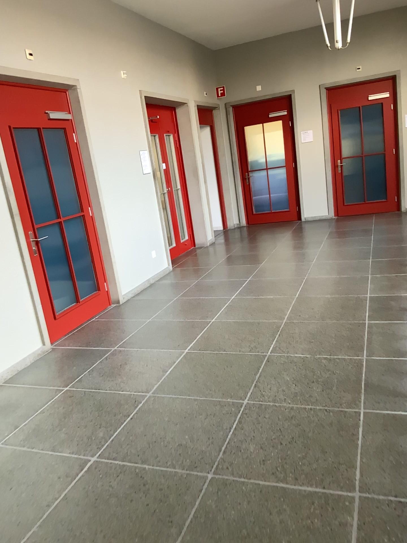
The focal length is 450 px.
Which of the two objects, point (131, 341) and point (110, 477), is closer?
point (110, 477)

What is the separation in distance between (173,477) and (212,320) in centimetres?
215

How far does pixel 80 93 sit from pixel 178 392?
3.33 metres

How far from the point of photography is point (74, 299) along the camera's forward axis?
4.77 m

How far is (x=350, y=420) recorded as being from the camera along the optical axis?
253 cm

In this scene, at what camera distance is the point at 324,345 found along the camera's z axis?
3.47 meters

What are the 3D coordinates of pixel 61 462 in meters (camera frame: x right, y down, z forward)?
(-0.79, 1.06, 2.49)

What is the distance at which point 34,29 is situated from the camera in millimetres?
4148

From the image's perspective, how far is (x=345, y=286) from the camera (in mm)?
4758

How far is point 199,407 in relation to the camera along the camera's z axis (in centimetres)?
286

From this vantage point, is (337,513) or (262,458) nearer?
(337,513)

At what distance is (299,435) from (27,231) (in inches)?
110

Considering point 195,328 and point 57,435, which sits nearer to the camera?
point 57,435

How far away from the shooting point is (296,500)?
6.59 feet

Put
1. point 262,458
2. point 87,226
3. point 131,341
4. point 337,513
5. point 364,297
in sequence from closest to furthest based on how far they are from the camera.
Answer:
point 337,513 → point 262,458 → point 131,341 → point 364,297 → point 87,226

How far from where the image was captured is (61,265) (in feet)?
15.0

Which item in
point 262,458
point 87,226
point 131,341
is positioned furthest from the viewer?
point 87,226

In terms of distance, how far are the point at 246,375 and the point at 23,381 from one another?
5.77 feet

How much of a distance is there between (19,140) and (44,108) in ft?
1.78

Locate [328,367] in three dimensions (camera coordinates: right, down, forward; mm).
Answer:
(863, 673, 3141)

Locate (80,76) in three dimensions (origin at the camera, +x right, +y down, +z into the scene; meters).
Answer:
(-1.29, -2.01, 4.71)

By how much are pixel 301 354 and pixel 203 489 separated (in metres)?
1.50

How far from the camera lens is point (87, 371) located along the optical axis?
3.58 meters
